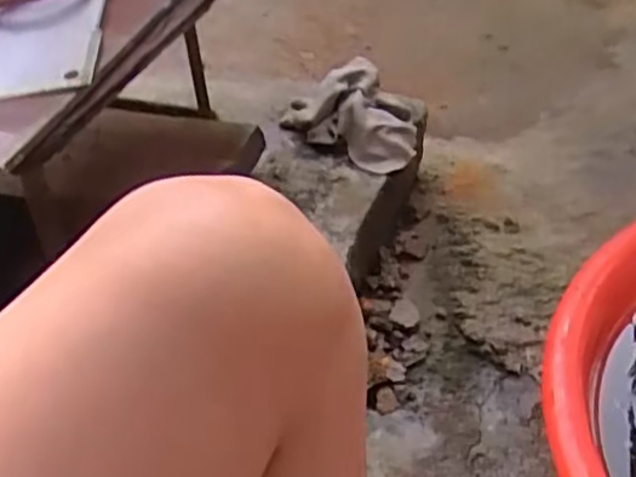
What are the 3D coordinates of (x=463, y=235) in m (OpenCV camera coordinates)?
(0.197, -0.004, 1.023)

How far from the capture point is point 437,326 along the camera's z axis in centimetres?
88.1

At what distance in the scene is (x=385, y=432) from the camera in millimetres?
740

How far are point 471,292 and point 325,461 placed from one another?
63.0cm

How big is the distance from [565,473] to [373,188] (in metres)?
0.435

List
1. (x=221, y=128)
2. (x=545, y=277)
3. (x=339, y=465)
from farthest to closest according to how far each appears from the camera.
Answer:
(x=545, y=277) > (x=221, y=128) > (x=339, y=465)

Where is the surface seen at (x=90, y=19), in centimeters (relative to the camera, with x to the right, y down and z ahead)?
(-18.0, -17.3, 60.9)

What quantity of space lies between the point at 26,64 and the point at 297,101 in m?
0.487

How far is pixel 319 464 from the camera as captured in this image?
0.338 meters

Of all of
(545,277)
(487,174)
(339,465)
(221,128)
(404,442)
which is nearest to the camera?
(339,465)

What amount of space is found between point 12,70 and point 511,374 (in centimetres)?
59.0

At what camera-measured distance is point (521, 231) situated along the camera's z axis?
3.498 feet

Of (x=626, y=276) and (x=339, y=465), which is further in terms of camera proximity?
(x=626, y=276)

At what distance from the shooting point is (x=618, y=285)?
769mm

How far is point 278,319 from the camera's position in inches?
11.45

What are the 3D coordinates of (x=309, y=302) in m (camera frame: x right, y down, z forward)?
(-0.003, 0.025, 0.299)

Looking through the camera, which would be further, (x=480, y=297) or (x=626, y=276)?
(x=480, y=297)

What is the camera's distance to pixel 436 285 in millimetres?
939

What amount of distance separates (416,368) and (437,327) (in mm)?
73

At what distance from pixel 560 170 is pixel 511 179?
0.077 meters

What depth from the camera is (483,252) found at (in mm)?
997

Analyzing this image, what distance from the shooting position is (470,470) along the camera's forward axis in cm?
74.6
